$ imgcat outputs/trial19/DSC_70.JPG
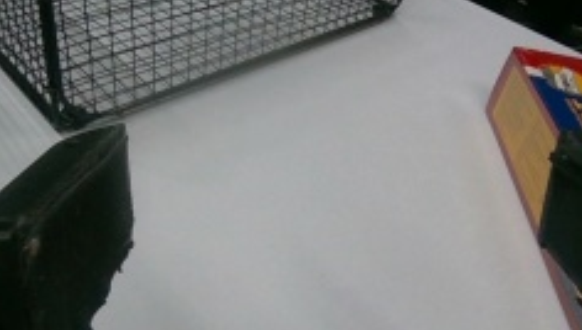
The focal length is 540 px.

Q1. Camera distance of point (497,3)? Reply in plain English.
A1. The distance from the camera to point (497,3) is 212.5 centimeters.

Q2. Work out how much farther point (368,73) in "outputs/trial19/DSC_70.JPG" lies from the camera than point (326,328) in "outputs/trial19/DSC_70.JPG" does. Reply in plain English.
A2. The distance from the camera to point (368,73) in "outputs/trial19/DSC_70.JPG" exceeds that to point (326,328) in "outputs/trial19/DSC_70.JPG" by 16.8 centimeters.

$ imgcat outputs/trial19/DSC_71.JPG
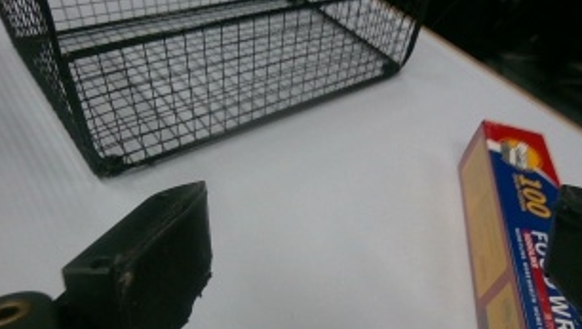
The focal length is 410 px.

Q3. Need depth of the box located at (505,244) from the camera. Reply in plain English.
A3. The depth of the box located at (505,244) is 23.7 centimeters.

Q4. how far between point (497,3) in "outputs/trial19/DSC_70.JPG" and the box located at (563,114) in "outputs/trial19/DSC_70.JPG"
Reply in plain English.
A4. A string stretched from point (497,3) in "outputs/trial19/DSC_70.JPG" to the box located at (563,114) in "outputs/trial19/DSC_70.JPG" would measure 204.1 centimeters.

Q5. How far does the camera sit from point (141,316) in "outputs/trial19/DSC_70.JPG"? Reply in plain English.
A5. The camera depth at point (141,316) in "outputs/trial19/DSC_70.JPG" is 23.0 centimeters.

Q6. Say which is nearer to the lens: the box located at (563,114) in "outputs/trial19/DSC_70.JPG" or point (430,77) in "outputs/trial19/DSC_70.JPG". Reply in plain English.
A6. Weighing the box located at (563,114) in "outputs/trial19/DSC_70.JPG" against point (430,77) in "outputs/trial19/DSC_70.JPG" for camera distance, the nearer is the box located at (563,114) in "outputs/trial19/DSC_70.JPG".

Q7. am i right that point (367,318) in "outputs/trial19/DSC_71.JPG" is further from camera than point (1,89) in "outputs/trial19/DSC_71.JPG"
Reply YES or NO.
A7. NO

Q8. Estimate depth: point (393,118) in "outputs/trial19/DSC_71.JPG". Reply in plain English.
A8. The z-distance from the camera to point (393,118) in "outputs/trial19/DSC_71.JPG" is 39.9 centimeters.

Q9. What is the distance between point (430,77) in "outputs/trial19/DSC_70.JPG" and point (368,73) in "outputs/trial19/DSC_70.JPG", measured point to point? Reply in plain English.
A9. Between point (430,77) in "outputs/trial19/DSC_70.JPG" and point (368,73) in "outputs/trial19/DSC_70.JPG", the distance is 5.0 centimeters.

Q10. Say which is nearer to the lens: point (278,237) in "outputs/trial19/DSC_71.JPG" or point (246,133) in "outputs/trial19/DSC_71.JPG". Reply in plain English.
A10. Between point (278,237) in "outputs/trial19/DSC_71.JPG" and point (246,133) in "outputs/trial19/DSC_71.JPG", the one that comes first in depth is point (278,237) in "outputs/trial19/DSC_71.JPG".

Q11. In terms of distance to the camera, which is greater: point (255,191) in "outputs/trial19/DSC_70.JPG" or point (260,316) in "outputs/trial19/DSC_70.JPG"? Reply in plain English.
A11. Of point (255,191) in "outputs/trial19/DSC_70.JPG" and point (260,316) in "outputs/trial19/DSC_70.JPG", the one sitting further away is point (255,191) in "outputs/trial19/DSC_70.JPG".

